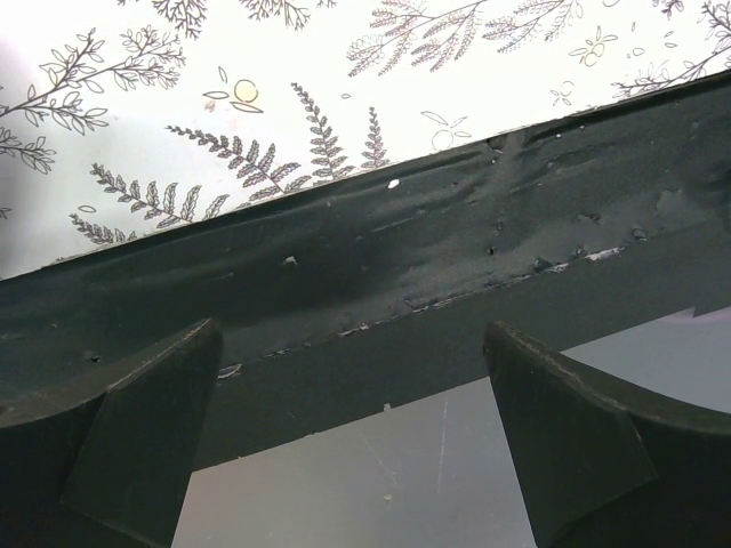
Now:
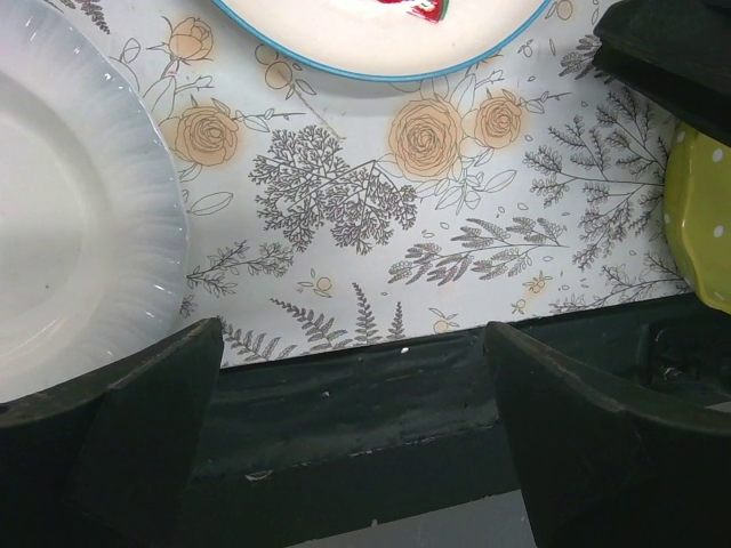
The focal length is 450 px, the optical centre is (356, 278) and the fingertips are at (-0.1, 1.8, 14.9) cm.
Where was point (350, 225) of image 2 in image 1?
out of view
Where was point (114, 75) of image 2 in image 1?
out of view
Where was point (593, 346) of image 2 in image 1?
[677, 145]
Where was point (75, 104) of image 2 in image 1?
out of view
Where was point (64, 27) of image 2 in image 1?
out of view
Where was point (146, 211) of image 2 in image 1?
out of view
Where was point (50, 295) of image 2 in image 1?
out of view
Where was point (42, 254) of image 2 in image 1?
out of view
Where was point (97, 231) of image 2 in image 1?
out of view
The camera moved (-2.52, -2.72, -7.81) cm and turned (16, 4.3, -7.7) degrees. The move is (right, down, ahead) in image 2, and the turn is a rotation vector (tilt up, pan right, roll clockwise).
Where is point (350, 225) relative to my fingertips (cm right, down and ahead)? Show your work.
Same point in image 1: out of view, so can't triangulate
Depth ≈ 22.9 cm
Right of the camera = (x - centre x) × depth / focal length = (350 - 356) × 22.9 / 450 = -0.3 cm
Down from the camera = (y - centre y) × depth / focal length = (225 - 278) × 22.9 / 450 = -2.7 cm
Offset = (right, down, depth) - fingertips = (-0.3, -2.7, 22.9) - (-0.1, 1.8, 14.9) = (-0.2, -4.5, 8.0) cm
Is that point where the fingertips would close? no
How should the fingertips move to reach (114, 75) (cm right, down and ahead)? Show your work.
Same point in image 1: out of view, so can't triangulate
Depth ≈ 15.6 cm
Right of the camera = (x - centre x) × depth / focal length = (114 - 356) × 15.6 / 450 = -8.4 cm
Down from the camera = (y - centre y) × depth / focal length = (75 - 278) × 15.6 / 450 = -7.0 cm
Offset = (right, down, depth) - fingertips = (-8.4, -7.0, 15.6) - (-0.1, 1.8, 14.9) = (-8.3, -8.8, 0.7) cm
Is that point where the fingertips would close? no
